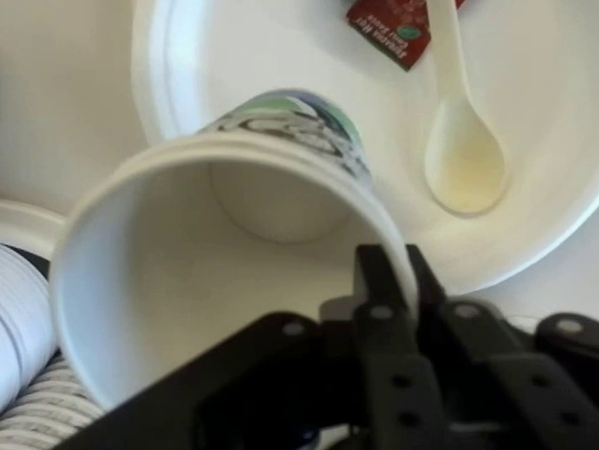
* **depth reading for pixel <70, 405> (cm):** 31.3
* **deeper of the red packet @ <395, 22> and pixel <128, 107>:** pixel <128, 107>
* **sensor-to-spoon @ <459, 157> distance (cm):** 28.8
